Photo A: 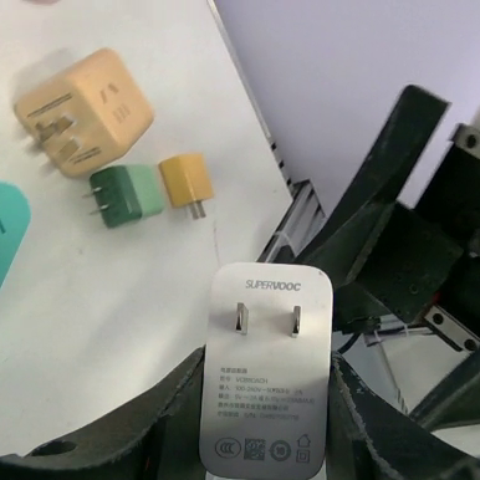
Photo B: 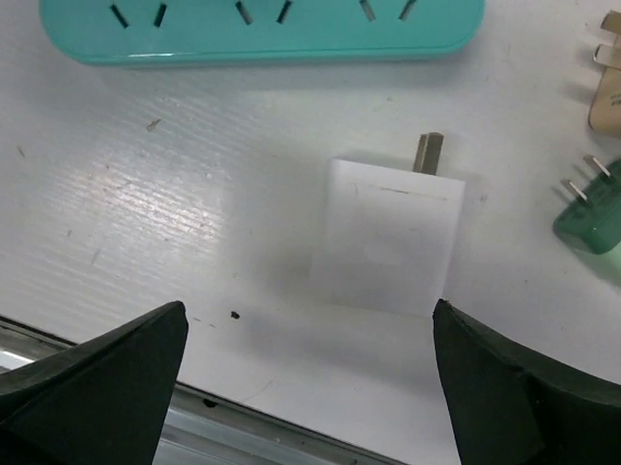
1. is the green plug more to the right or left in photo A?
Left.
